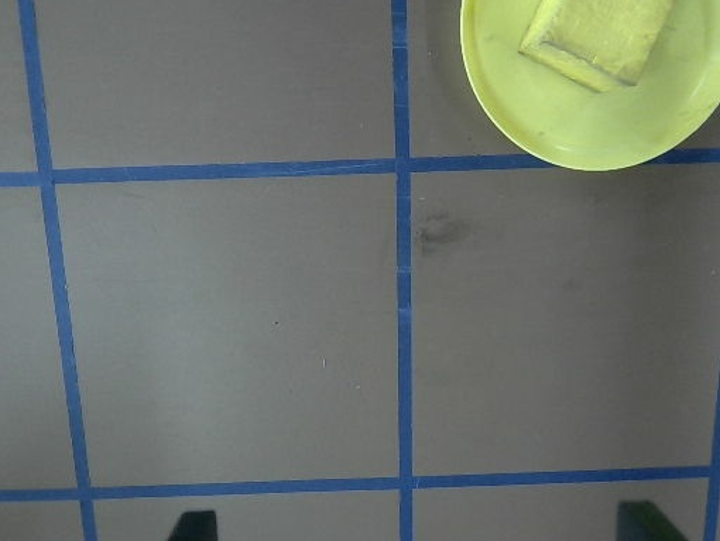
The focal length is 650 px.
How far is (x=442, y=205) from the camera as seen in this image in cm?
45.6

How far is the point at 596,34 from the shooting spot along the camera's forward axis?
384 mm

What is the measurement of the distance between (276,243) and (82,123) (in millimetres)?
152

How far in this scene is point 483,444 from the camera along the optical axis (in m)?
0.494

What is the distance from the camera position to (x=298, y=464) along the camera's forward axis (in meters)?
0.497

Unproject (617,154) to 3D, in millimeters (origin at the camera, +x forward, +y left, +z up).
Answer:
(437, -173, 78)

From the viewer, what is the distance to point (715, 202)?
0.457 m

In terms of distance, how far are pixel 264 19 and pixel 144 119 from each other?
0.105 m

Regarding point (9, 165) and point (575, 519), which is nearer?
point (9, 165)

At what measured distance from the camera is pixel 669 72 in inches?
17.10

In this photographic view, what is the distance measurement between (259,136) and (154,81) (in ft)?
0.253

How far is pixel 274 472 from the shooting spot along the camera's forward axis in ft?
1.634

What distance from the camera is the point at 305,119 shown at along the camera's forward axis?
443 mm

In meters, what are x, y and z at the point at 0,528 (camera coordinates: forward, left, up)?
(0.507, 0.279, -0.201)

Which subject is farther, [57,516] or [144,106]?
[57,516]

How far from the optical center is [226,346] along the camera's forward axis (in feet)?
1.565

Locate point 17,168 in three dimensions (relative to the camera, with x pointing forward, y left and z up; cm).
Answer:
(44.9, 23.4, 7.0)

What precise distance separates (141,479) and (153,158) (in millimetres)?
243

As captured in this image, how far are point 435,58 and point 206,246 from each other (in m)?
0.203

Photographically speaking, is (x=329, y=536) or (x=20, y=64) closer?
(x=20, y=64)
